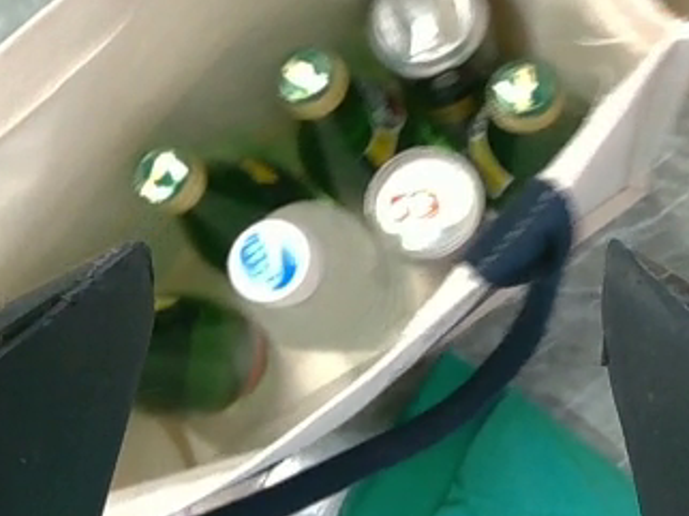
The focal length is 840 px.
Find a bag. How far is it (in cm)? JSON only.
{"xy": [3, 189], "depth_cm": 33.4}
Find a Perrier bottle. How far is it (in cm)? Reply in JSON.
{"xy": [529, 118], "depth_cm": 33.2}
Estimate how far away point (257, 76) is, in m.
0.422
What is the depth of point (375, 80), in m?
0.428
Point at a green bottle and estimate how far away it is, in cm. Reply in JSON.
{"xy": [206, 356], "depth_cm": 42.6}
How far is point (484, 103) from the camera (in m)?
0.440
